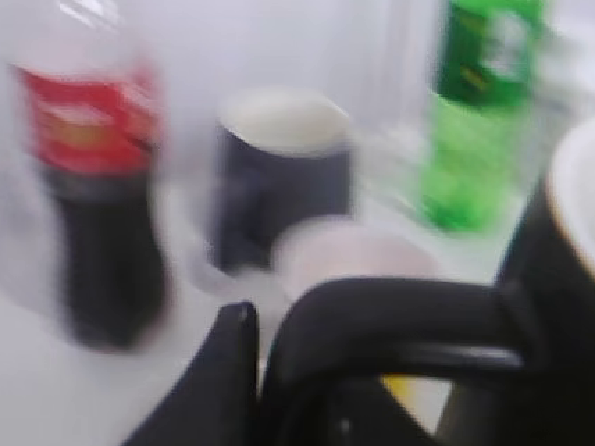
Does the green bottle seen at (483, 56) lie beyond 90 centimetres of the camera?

no

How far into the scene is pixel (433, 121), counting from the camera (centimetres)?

46.3

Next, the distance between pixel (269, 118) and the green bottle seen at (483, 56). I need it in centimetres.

13.8

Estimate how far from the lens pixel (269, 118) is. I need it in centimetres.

44.6

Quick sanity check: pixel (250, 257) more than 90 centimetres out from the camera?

no

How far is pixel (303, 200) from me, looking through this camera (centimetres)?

40.8

